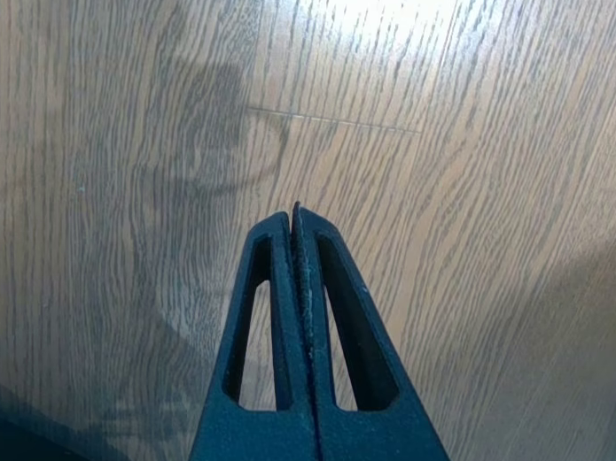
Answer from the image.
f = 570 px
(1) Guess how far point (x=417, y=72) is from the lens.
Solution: 41.4cm
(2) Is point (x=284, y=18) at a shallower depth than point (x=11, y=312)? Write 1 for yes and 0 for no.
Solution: 1
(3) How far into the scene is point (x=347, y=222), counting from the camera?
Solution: 45.4cm
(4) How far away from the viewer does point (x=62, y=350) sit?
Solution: 47.5cm
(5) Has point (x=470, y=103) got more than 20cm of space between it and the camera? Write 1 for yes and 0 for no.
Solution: 1
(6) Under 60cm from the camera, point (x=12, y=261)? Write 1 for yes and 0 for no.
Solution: 1
